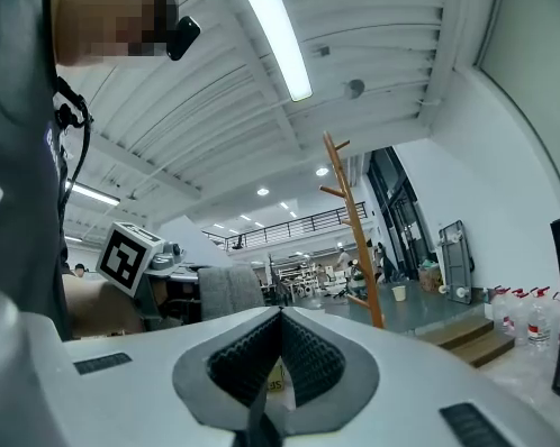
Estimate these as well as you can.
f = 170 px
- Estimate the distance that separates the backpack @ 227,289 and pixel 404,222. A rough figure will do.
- Measured point to point, the backpack @ 227,289 and pixel 404,222 are 544 centimeters apart.
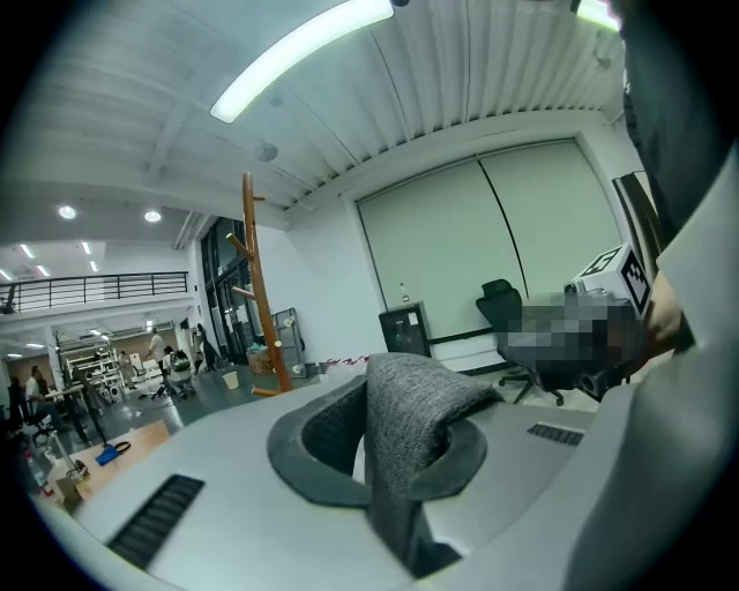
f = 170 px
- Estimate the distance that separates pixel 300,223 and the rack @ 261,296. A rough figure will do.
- Measured point to point, pixel 300,223 and the rack @ 261,296 are 247 centimeters apart.
